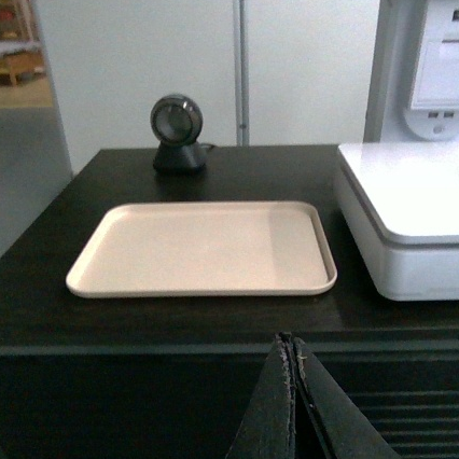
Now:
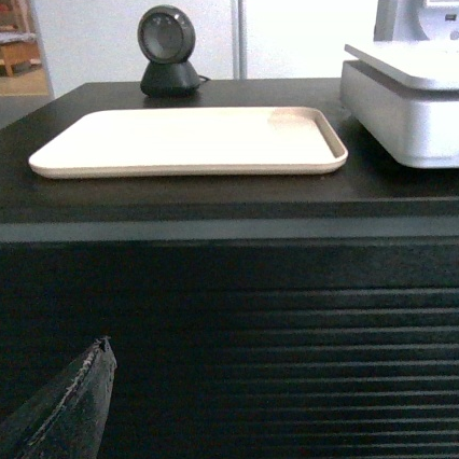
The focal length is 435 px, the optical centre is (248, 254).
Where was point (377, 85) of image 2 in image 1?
[363, 212]
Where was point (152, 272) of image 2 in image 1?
[172, 380]
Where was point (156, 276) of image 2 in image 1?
[175, 383]
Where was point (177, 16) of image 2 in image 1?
[185, 105]
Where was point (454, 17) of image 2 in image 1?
[436, 115]
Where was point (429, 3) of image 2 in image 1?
[413, 107]
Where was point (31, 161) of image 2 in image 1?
[68, 281]
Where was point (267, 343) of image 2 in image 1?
hidden
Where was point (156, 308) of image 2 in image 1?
[175, 407]
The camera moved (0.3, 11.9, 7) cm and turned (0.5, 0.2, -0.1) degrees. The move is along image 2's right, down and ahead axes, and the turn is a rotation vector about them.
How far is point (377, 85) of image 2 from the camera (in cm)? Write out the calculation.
Same point in image 1: (363, 212)
Lens distortion: small
Without the rotation = (363, 212) rotated by (-0.5, -0.2, 0.1) degrees = (361, 216)
Shift in y = 216 - 85 = 131 px
Pixels from centre = 216 - 254 = -38 px
Depth = (focal length * move down - pixels from centre * move ahead) / shift = (435 * 11.9 - (-38) * 7) / 131 = (5176.5 - (-266)) / 131 = 5442.5 / 131 = 41.5 cm
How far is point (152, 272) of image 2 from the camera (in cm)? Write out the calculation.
Same point in image 1: (172, 380)
Lens distortion: small
Without the rotation = (172, 380) rotated by (-0.5, -0.2, 0.1) degrees = (170, 384)
Shift in y = 384 - 272 = 112 px
Pixels from centre = 384 - 254 = 130 px
Depth = (focal length * move down - pixels from centre * move ahead) / shift = (435 * 11.9 - 130 * 7) / 112 = (5176.5 - 910) / 112 = 4266.5 / 112 = 38.1 cm
